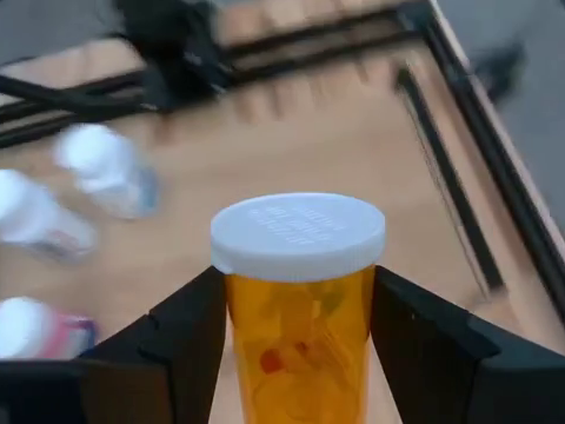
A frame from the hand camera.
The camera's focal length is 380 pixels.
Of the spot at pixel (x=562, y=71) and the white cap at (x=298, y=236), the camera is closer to the white cap at (x=298, y=236).
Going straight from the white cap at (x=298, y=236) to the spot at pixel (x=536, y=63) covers 1811 millimeters.
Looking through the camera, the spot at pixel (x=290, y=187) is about 335 millimeters away.
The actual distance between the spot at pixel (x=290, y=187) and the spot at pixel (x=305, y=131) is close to 60 millimeters.
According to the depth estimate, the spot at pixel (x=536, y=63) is 1507 millimeters from the camera.
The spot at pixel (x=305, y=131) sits 356 millimeters from the camera.
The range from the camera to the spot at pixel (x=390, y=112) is 353 millimeters.
